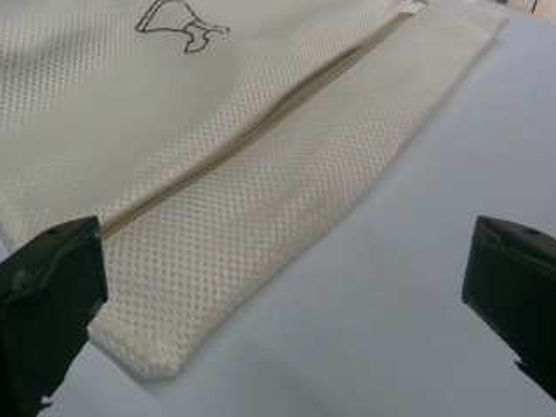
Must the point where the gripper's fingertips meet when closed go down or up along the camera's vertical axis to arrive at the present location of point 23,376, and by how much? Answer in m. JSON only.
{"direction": "down", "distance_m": 0.021}

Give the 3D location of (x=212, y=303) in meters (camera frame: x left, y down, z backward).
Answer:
(0.029, 0.042, -0.164)

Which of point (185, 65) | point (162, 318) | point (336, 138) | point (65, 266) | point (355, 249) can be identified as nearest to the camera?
point (65, 266)

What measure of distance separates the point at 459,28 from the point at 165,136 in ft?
0.869

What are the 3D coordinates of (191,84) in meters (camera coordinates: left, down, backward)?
(0.058, -0.084, -0.252)

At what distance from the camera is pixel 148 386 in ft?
0.482

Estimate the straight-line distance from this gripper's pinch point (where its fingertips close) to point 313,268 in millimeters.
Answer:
80

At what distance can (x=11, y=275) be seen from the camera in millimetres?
62

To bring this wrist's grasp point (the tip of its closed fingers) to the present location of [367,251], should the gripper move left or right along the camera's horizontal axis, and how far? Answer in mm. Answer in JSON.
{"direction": "right", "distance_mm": 45}

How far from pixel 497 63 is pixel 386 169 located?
169 millimetres

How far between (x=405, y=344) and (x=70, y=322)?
0.143 meters

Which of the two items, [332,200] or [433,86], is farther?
[433,86]

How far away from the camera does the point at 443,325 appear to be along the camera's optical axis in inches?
7.01

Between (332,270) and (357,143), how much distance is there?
83mm

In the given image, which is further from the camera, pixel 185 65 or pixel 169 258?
pixel 185 65

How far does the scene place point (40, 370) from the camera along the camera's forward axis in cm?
6.3

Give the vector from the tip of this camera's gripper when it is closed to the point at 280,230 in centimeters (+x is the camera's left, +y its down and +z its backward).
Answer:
(0.0, 0.4, -7.5)

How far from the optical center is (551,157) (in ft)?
0.837

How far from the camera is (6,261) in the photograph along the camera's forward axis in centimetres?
6.6

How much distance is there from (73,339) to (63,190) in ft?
0.484

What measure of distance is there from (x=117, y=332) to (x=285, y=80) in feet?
0.612

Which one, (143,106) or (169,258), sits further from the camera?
(143,106)

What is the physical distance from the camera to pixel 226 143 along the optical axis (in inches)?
8.66

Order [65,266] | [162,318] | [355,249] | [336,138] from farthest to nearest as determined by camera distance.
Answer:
[336,138] → [355,249] → [162,318] → [65,266]

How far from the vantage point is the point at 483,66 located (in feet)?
1.016

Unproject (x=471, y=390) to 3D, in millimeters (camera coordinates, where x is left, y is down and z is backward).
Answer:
(-81, 76, -163)

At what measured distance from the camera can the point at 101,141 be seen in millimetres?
219
